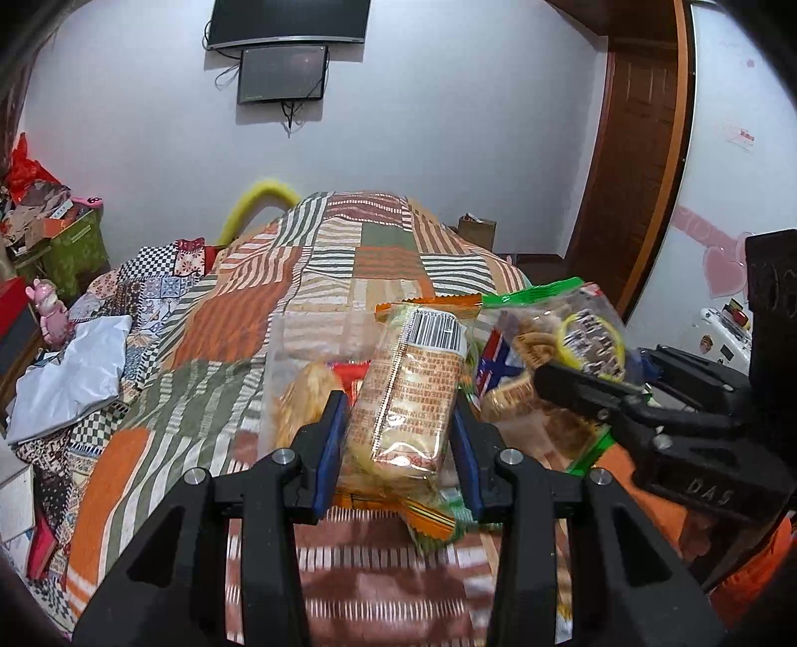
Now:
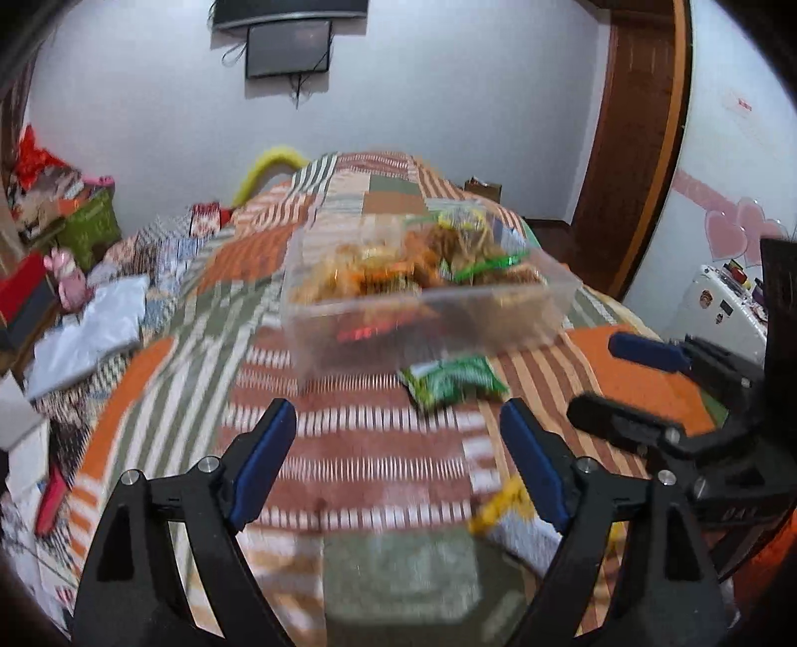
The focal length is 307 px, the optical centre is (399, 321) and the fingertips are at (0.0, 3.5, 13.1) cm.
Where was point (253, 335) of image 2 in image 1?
[233, 442]
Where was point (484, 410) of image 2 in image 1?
[486, 543]
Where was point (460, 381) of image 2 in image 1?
[463, 521]
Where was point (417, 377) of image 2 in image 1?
[416, 514]
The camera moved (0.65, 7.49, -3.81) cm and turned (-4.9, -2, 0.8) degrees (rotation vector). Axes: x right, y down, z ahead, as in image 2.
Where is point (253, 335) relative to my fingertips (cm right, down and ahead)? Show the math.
Match in image 1: (233, 442)
Lens distortion: too large to triangulate
Depth by eye ≈ 27.6 cm
Right of the camera ≈ -14.2 cm
Down from the camera ≈ 1.4 cm
From the fingertips = (right, down, depth) - fingertips = (-14.2, 1.4, 27.6) - (0.0, 3.5, 13.1) = (-14.2, -2.1, 14.5) cm
Is that point where the fingertips would close? no
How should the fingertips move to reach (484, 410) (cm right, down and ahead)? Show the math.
Match in image 1: (486, 543)
Lens distortion: too large to triangulate
Depth by eye ≈ 21.7 cm
Right of the camera ≈ 6.4 cm
Down from the camera ≈ 6.7 cm
From the fingertips = (right, down, depth) - fingertips = (6.4, 6.7, 21.7) - (0.0, 3.5, 13.1) = (6.4, 3.2, 8.6) cm
Is that point where the fingertips would close? no
